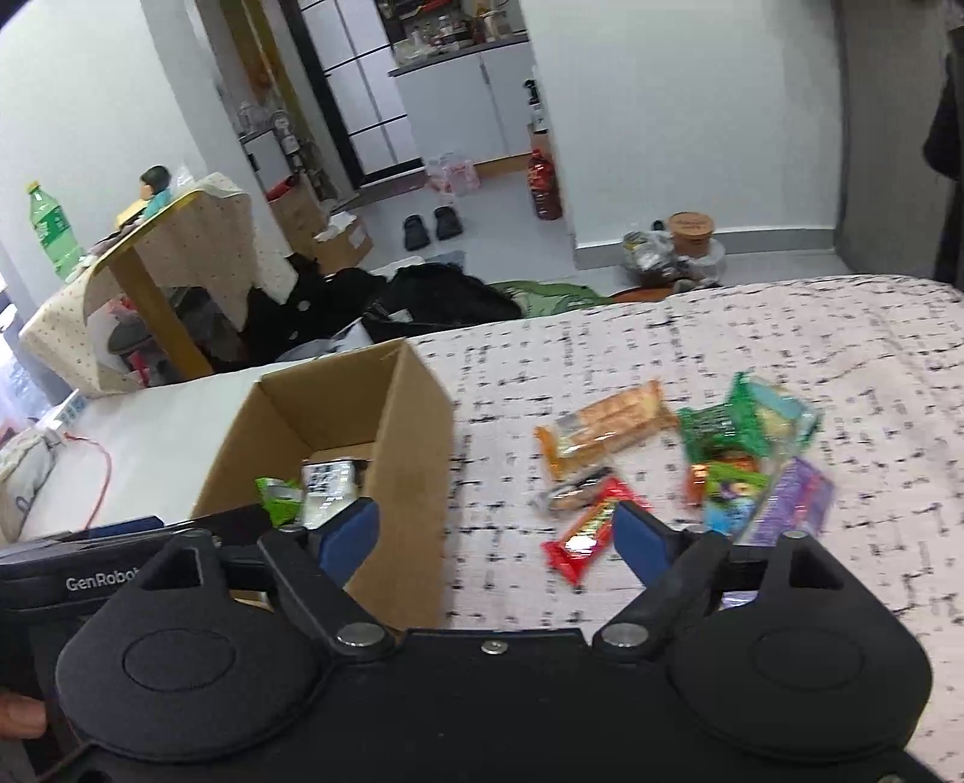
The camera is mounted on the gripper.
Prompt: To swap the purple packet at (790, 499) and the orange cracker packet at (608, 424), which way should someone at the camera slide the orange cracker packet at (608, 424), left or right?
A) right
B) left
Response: A) right

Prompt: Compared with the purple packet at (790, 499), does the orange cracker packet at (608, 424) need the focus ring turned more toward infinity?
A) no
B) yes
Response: B) yes

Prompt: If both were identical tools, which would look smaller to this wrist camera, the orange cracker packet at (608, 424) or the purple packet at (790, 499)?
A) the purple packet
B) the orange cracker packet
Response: B) the orange cracker packet

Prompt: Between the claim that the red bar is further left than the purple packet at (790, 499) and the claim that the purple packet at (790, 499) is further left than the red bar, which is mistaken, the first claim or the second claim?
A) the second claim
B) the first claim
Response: A) the second claim

